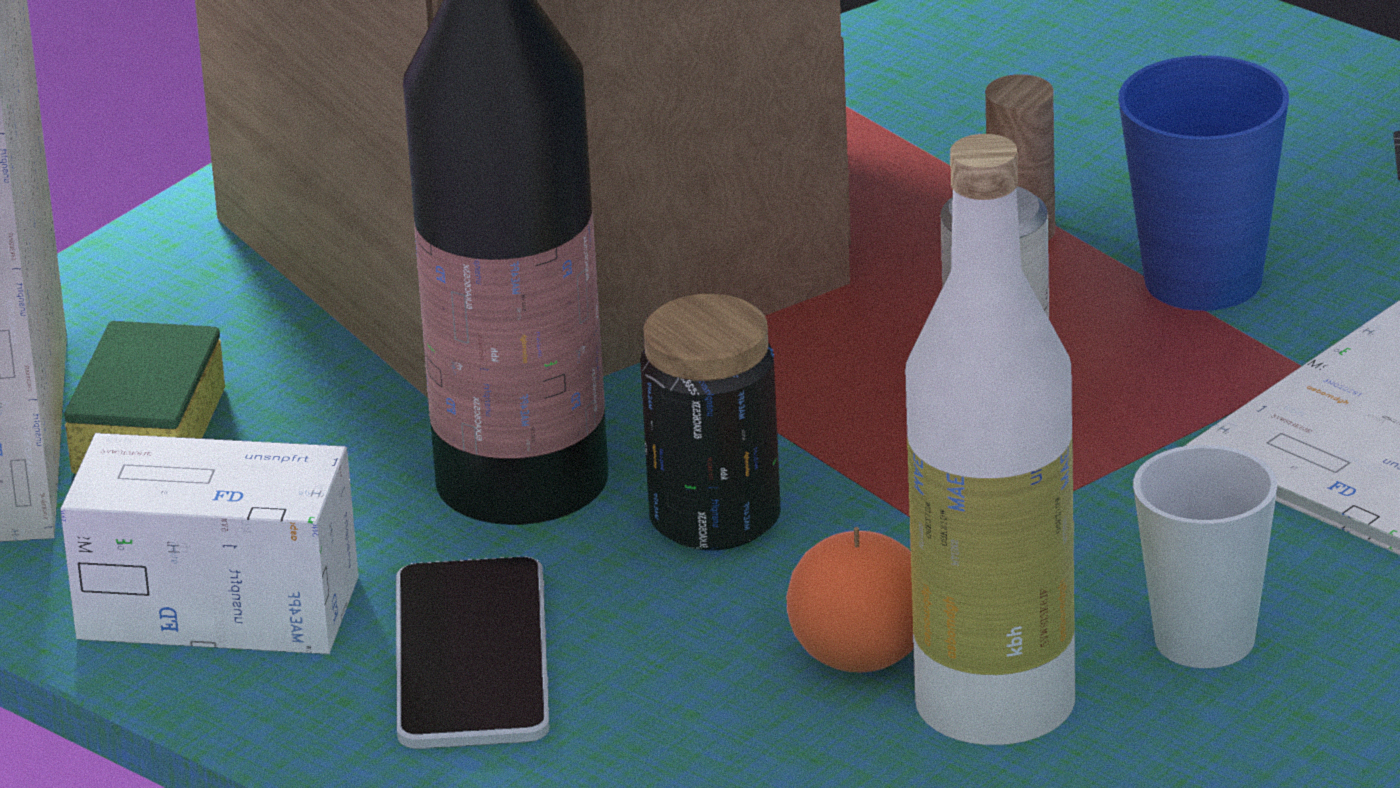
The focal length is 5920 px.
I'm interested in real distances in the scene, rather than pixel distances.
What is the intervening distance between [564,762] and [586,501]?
219 mm

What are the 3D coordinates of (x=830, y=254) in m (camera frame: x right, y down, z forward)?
(0.069, -0.074, 3.127)

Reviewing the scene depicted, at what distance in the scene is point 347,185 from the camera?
10.057 feet

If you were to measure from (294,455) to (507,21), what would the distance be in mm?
238

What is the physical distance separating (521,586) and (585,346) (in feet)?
0.411

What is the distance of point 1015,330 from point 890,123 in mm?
616

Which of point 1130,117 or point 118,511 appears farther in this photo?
point 1130,117

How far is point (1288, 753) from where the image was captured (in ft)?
9.091

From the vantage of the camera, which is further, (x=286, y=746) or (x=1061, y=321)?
(x=1061, y=321)

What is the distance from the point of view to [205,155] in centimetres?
511.3

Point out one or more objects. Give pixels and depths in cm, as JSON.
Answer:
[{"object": "box", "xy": [210, 543], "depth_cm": 284.9}, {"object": "sponge", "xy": [146, 384], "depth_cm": 301.9}]

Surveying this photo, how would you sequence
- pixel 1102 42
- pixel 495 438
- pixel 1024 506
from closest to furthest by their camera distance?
pixel 1024 506 → pixel 495 438 → pixel 1102 42

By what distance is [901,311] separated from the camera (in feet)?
10.228

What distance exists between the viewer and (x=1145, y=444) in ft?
9.838

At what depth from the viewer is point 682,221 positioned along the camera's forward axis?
305.9cm

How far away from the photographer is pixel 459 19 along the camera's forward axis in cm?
283.9

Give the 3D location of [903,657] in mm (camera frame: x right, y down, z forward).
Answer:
(97, 126, 2830)

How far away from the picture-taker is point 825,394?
3052mm
